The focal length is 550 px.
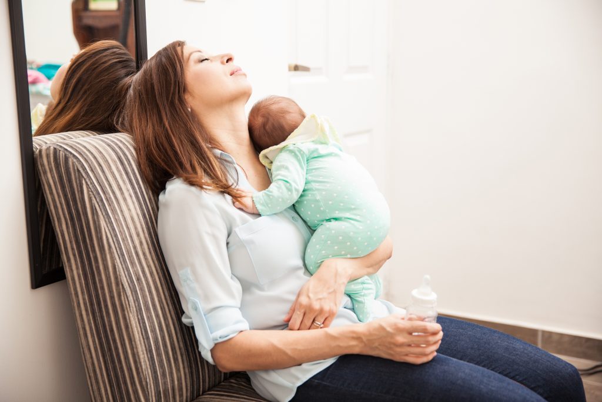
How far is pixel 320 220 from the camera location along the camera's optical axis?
1.26 m

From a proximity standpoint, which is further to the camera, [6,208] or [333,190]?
[333,190]

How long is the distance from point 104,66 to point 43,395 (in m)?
0.71

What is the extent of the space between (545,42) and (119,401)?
2165mm

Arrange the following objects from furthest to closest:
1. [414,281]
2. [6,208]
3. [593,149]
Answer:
1. [414,281]
2. [593,149]
3. [6,208]

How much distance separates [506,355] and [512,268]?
1373 millimetres

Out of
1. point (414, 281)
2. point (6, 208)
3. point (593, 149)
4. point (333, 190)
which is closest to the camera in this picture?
point (6, 208)

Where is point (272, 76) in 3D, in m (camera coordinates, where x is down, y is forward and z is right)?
(-0.42, 1.86, -0.10)

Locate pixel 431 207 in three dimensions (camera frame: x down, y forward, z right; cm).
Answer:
(3, 265, 63)

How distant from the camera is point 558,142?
7.79 ft

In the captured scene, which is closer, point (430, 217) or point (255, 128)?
point (255, 128)

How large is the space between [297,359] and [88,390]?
1.64 feet

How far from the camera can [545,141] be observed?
2393mm

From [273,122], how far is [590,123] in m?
1.62

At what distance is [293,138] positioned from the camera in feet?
4.36

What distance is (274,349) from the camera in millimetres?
1063

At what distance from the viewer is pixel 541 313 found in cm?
249

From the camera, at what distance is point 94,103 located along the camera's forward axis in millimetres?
1235

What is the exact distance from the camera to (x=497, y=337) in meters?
1.31

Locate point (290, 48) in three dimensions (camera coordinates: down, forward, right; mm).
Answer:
(-544, 1962, -39)

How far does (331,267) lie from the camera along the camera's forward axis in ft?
3.94

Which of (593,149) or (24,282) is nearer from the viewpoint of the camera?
(24,282)

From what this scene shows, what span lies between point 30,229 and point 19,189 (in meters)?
0.08
